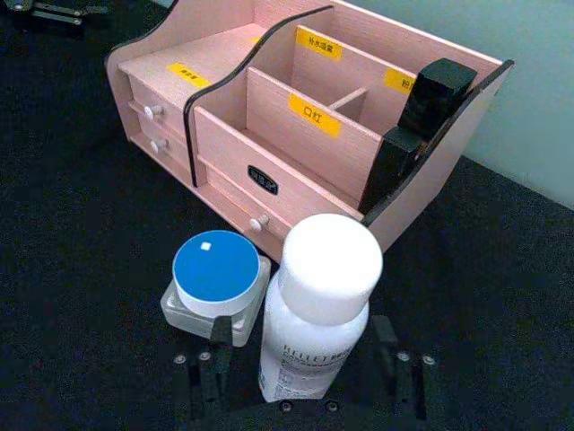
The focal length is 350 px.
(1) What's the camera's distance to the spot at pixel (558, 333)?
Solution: around 10.6 inches
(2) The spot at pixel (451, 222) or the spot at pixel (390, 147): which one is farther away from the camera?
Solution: the spot at pixel (451, 222)
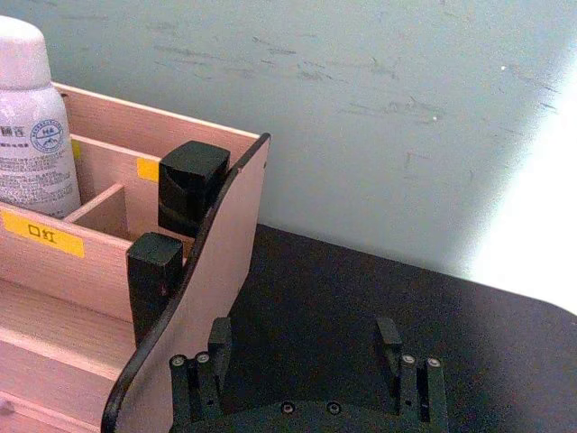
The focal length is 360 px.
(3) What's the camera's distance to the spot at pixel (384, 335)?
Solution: around 5.9 inches
